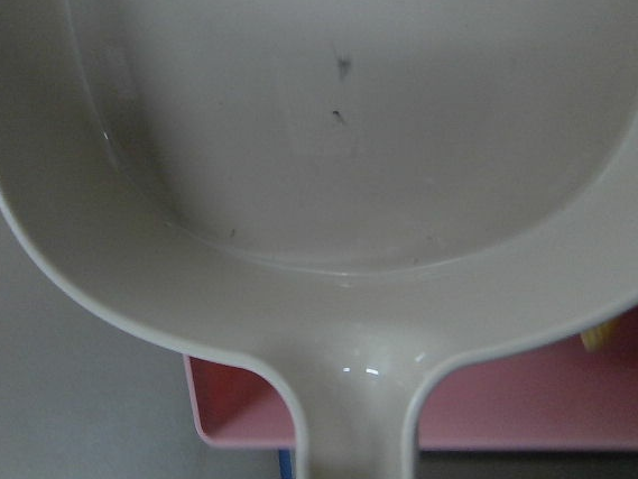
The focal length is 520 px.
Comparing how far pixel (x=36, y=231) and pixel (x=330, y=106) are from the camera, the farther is pixel (x=330, y=106).
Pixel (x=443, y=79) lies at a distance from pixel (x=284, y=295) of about 9.1 centimetres.
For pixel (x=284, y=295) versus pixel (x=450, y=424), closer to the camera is pixel (x=284, y=295).
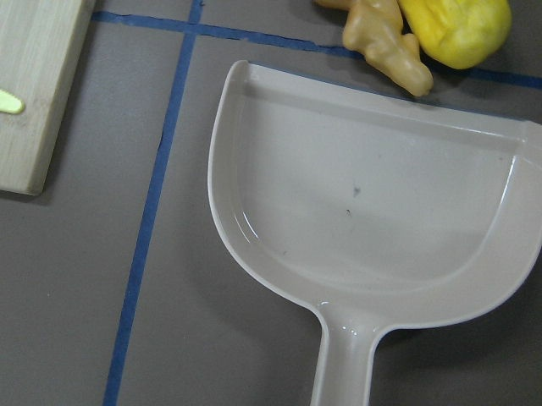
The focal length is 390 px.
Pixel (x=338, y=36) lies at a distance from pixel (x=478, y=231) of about 18.5 centimetres.
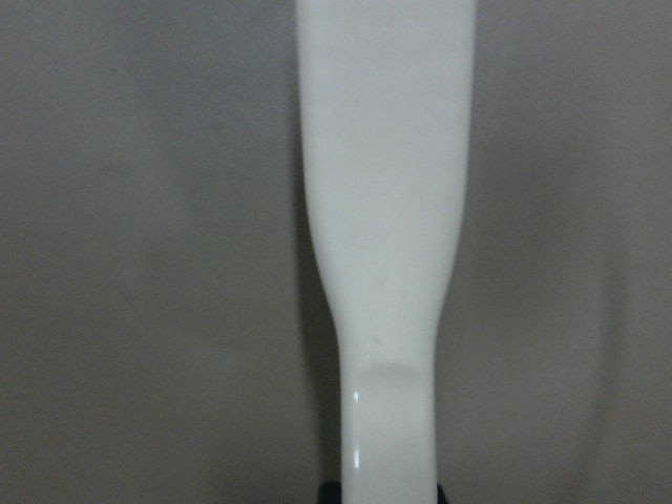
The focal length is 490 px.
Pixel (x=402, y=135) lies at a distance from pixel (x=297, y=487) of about 17.5 centimetres.
